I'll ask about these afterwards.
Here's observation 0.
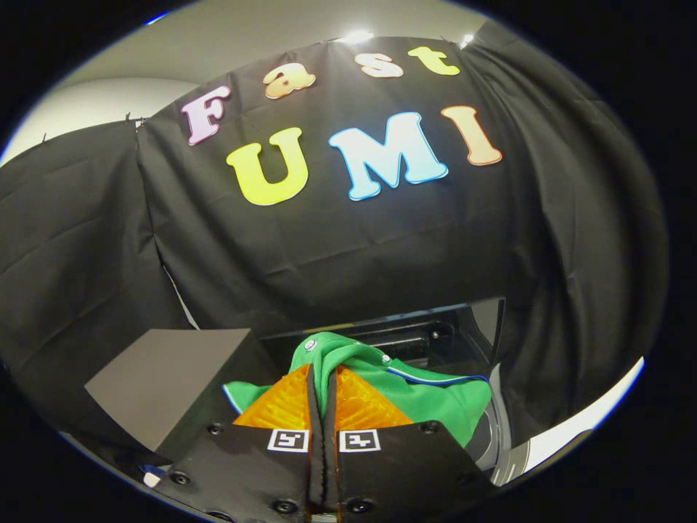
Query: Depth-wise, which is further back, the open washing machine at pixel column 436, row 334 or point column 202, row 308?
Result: point column 202, row 308
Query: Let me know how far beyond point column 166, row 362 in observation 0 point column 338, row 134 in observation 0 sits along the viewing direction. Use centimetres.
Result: 45.6 cm
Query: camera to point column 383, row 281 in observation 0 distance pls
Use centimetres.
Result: 86.4 cm
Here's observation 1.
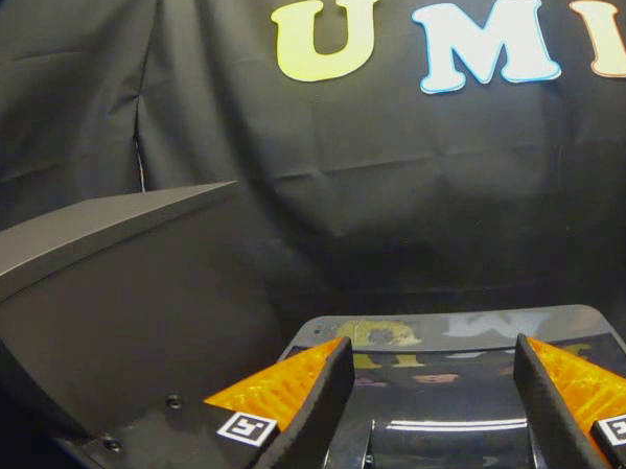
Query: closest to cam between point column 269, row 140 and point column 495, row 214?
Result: point column 495, row 214
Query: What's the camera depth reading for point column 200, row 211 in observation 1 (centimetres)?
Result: 32.0 cm
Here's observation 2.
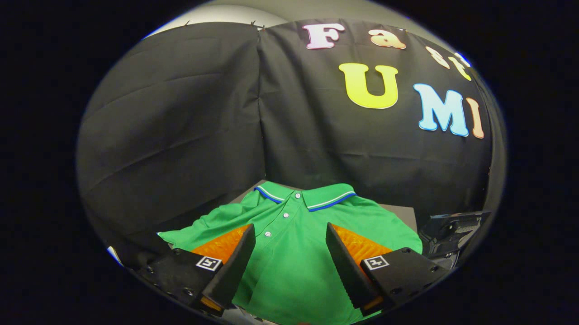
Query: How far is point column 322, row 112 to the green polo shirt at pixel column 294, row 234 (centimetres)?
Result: 72.1 cm
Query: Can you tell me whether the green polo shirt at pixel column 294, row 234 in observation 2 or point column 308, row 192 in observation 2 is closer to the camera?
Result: the green polo shirt at pixel column 294, row 234 in observation 2
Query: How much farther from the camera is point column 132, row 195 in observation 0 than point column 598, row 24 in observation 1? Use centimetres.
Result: 19.4 cm
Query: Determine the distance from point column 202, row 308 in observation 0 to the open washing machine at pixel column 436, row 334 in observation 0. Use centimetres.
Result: 101.1 cm
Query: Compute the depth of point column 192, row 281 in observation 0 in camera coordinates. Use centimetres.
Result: 88.6 cm
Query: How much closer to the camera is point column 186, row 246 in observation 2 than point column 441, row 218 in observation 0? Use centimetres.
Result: 64.5 cm
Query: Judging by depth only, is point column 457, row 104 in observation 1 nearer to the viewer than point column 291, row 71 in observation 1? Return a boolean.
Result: true
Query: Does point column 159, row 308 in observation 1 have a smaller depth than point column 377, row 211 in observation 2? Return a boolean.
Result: false
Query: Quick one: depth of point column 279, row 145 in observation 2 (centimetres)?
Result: 84.5 cm
